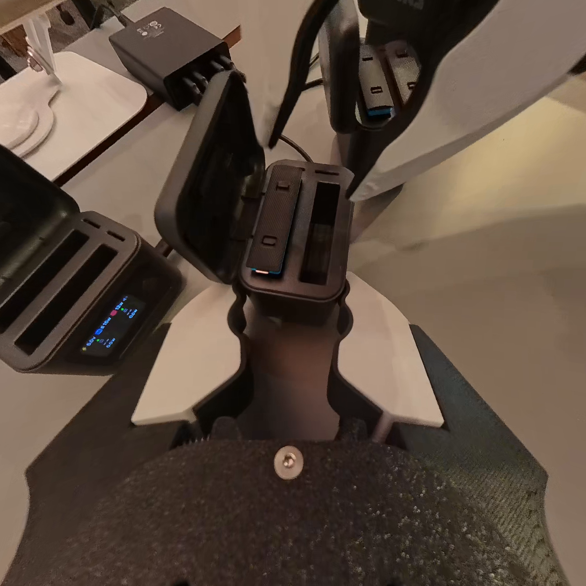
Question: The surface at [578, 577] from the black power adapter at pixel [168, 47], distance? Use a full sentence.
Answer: distance from the surface at [578, 577] to the black power adapter at pixel [168, 47] is roughly 42.5 cm

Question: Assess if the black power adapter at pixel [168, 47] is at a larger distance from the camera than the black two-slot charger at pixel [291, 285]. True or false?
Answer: True

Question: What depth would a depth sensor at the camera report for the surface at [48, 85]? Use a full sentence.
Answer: The surface at [48, 85] appears at a camera distance of 24.4 cm.

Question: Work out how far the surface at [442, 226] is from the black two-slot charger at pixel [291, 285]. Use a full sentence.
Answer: Taking depth into account, the surface at [442, 226] and the black two-slot charger at pixel [291, 285] are 12.6 cm apart.

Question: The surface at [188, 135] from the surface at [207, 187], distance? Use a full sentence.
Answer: The real-world distance between the surface at [188, 135] and the surface at [207, 187] is approximately 1.8 cm.

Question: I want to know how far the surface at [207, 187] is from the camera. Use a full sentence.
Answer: The distance from the camera to the surface at [207, 187] is 9.6 cm.

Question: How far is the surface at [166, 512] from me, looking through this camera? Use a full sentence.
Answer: From where the picture was taken, the surface at [166, 512] is about 4.2 cm away.

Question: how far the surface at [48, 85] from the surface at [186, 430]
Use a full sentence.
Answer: A straight line from the surface at [48, 85] to the surface at [186, 430] would be 37.2 cm long.

